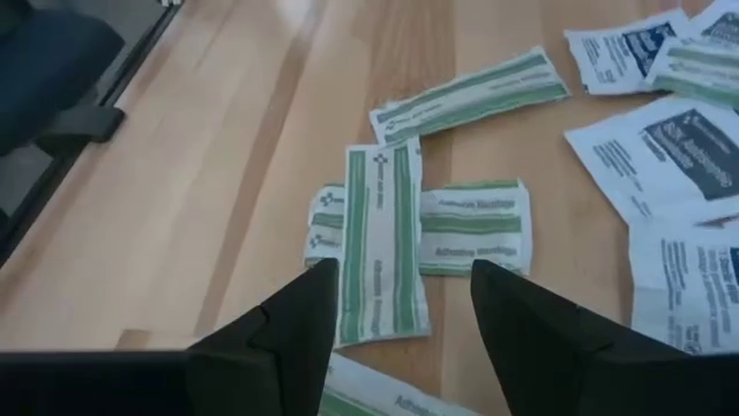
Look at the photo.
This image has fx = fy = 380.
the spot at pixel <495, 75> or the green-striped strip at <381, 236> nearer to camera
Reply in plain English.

The green-striped strip at <381, 236>, I think.

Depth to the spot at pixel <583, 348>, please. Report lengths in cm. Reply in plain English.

That's 6.0 centimetres.

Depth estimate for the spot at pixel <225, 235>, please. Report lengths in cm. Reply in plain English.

17.2 centimetres or so.

